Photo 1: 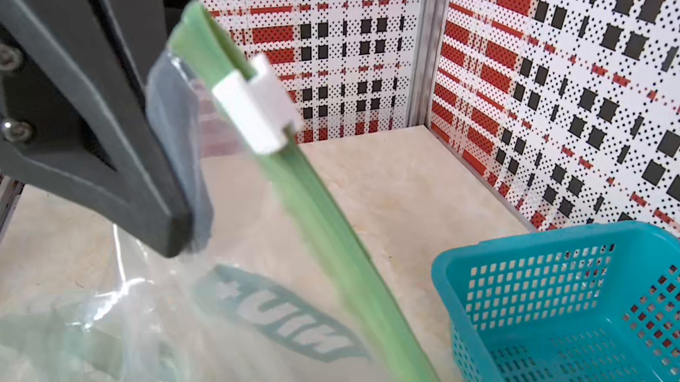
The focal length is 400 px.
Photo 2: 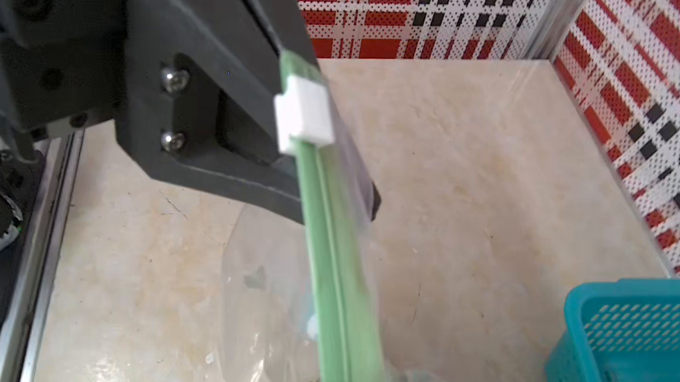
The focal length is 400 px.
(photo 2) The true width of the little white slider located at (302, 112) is 1.3 centimetres.
